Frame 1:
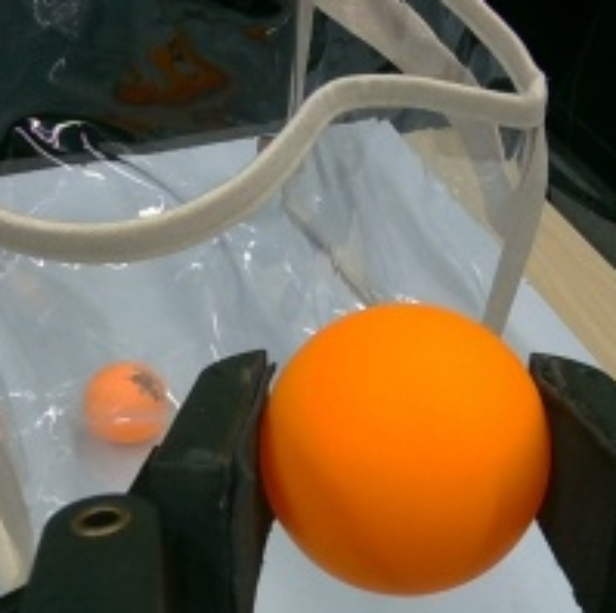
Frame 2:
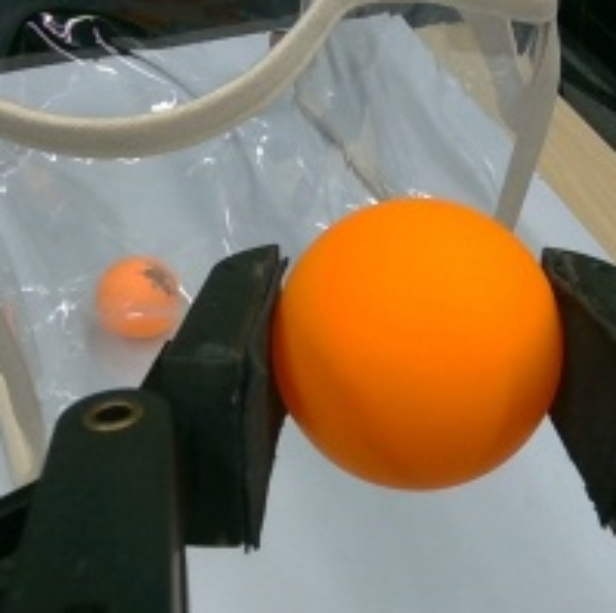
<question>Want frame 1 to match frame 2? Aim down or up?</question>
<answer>down</answer>
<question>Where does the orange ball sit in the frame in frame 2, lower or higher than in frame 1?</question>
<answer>higher</answer>
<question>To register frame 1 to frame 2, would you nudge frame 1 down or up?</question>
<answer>up</answer>
